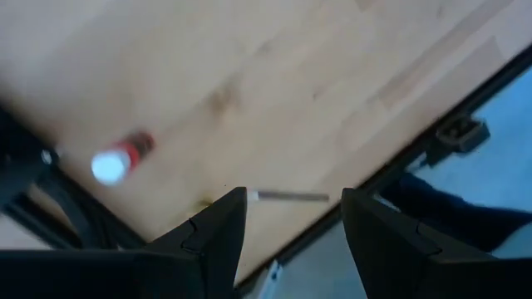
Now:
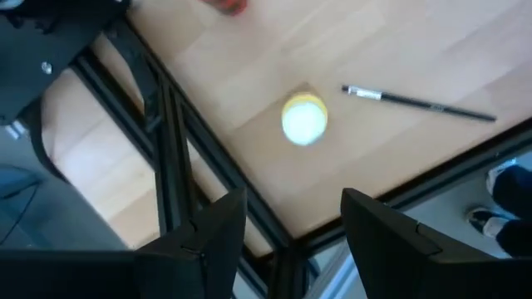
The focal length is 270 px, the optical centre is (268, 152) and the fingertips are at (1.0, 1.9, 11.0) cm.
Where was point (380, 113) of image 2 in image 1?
[261, 206]
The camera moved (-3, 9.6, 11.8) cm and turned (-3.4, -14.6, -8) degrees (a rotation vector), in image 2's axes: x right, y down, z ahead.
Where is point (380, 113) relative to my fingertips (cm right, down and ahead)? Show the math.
Same point in image 1: (261, 206)
Lens distortion: small
Corrected for the turn = (261, 206) rotated by (3.4, 14.6, 8) degrees = (324, 194)
Shift in y = 194 − 113 = 81 px
Pixels from centre = 194 − 152 = 42 px
Depth = (focal length × move down − pixels from centre × move ahead) / shift = (270 × 9.6 − 42 × 11.8) / 81 = (2592 − 495.6) / 81 = 2096.4 / 81 = 25.9 cm
Right of the camera = (x − centre x) × depth / focal length = (380 − 268) × 25.9 / 270 = 10.7 cm
Down from the camera = (y − centre y) × depth / focal length = (113 − 152) × 25.9 / 270 = -3.7 cm
Offset = (right, down, depth) − fingertips = (10.7, -3.7, 25.9) − (1.0, 1.9, 11.0) = (9.7, -5.6, 14.9) cm
Would closing now pinch that exact spot? no
